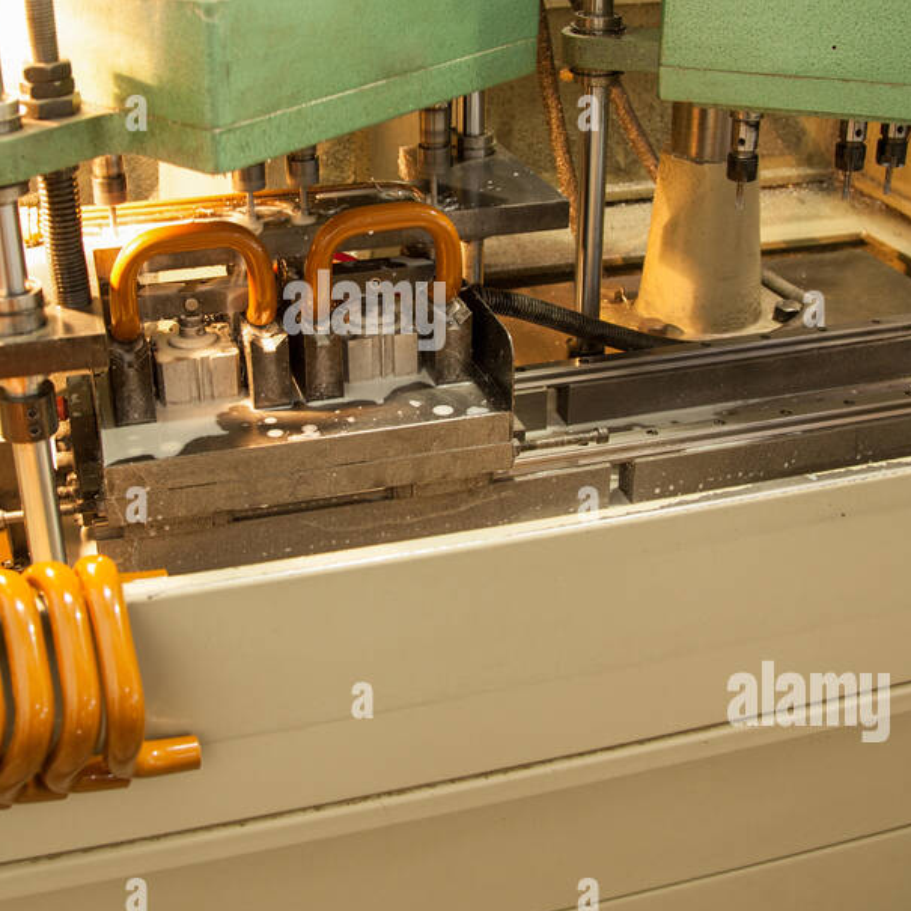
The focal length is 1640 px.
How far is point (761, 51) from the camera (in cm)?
117.3
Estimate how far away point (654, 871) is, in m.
1.233
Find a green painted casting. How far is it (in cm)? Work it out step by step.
Location: (285, 36)
Edges: (6, 44), (535, 17)
Apparent size = sqrt((535 - 6)**2 + (44 - 17)**2) = 530 px
Physical size ~ 33.3 cm
Distance from the camera = focal length * physical size / apparent size = 1640 * 33.3 / 530 = 103.0 cm
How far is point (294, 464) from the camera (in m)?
1.098
